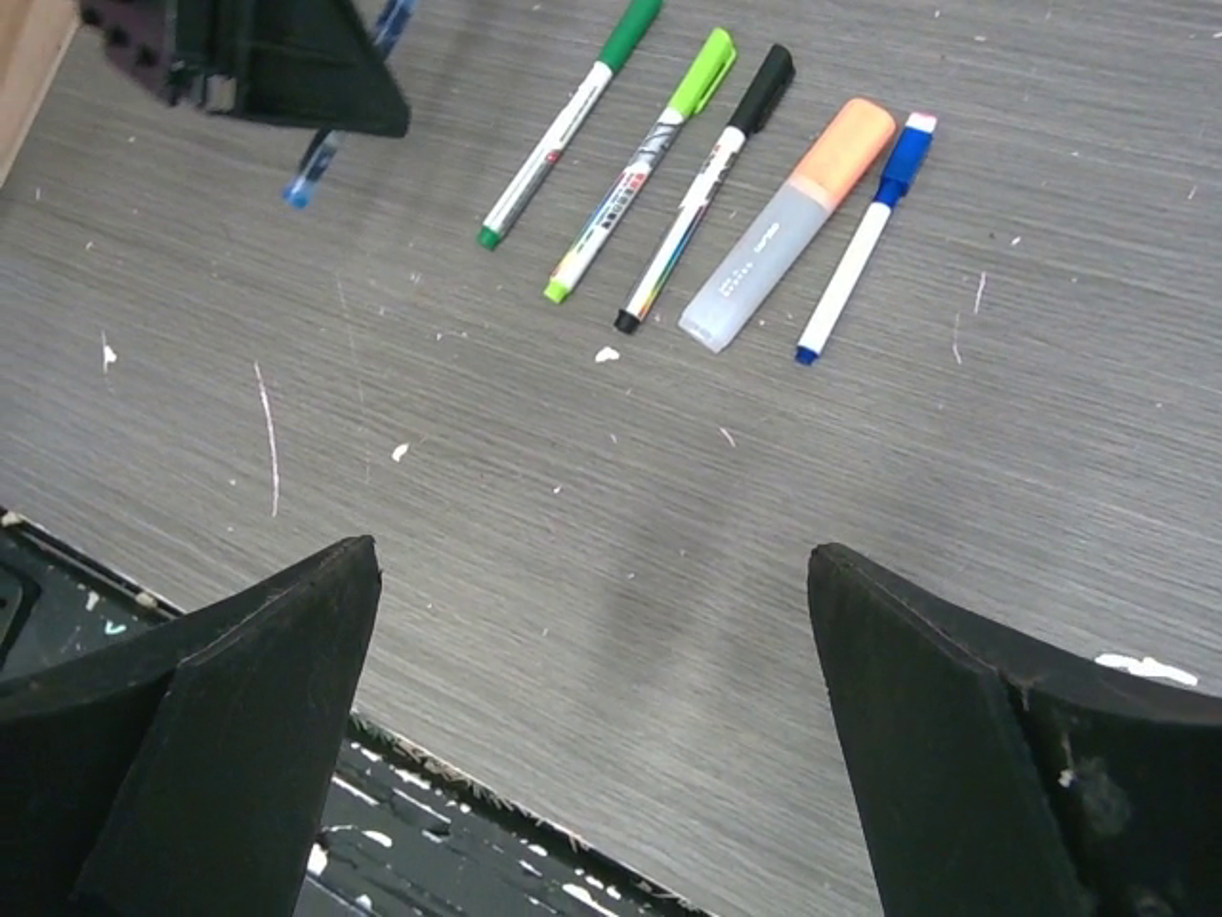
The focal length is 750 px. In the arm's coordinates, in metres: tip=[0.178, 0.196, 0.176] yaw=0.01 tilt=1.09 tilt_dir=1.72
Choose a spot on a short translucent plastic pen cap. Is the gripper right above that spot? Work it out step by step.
Short translucent plastic pen cap: at (718, 52)
Going straight down, the gripper lands at: (701, 586)
Error right in the image: about 0.016 m
Error up in the image: about 0.231 m
Image right, in the arm's axes = (cos(yaw), sin(yaw)) = (cos(0.01), sin(0.01)) = (1.000, 0.010)
Image up, in the arm's axes = (-sin(yaw), cos(yaw)) = (-0.010, 1.000)
Move = error right * image right + error up * image up = 0.016 * (1.000, 0.010) + 0.231 * (-0.010, 1.000) = (0.014, 0.231) m
New position = tip + move = (0.178, 0.196) + (0.014, 0.231) = (0.192, 0.427) m
Length of the move = sqrt(0.014^2 + 0.231^2) = 0.231 m
Lined up (within 0.02 m)? 0.231 >= 0.02, so no
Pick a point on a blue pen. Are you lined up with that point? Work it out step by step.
Blue pen: at (913, 142)
Going straight down, the gripper lands at: (701, 586)
Error right in the image: about 0.092 m
Error up in the image: about 0.173 m
Image right, in the arm's axes = (cos(yaw), sin(yaw)) = (cos(0.01), sin(0.01)) = (1.000, 0.010)
Image up, in the arm's axes = (-sin(yaw), cos(yaw)) = (-0.010, 1.000)
Move = error right * image right + error up * image up = 0.092 * (1.000, 0.010) + 0.173 * (-0.010, 1.000) = (0.090, 0.174) m
New position = tip + move = (0.178, 0.196) + (0.090, 0.174) = (0.268, 0.370) m
Length of the move = sqrt(0.090^2 + 0.174^2) = 0.196 m
Lined up (within 0.02 m)? 0.196 >= 0.02, so no
